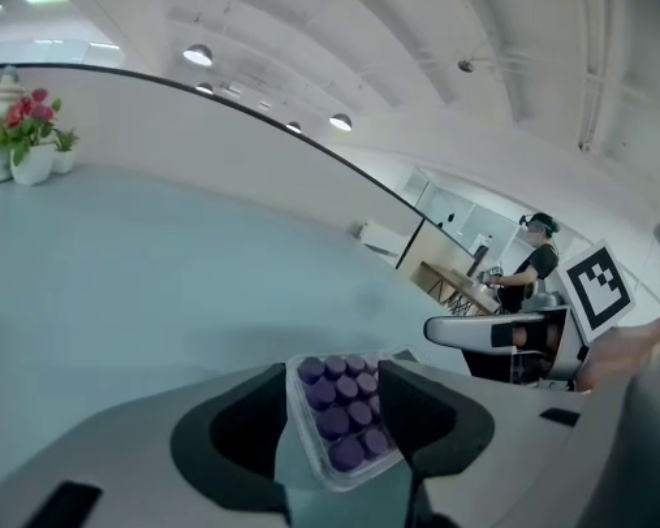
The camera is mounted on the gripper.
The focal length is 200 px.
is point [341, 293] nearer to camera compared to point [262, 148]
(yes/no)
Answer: Yes
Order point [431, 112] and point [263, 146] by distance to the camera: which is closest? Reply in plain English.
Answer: Between point [431, 112] and point [263, 146], the one closer to the camera is point [263, 146].
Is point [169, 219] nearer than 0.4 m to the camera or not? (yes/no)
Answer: Yes
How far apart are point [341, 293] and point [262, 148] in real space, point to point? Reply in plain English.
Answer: Measured point to point, point [341, 293] and point [262, 148] are 0.478 m apart.
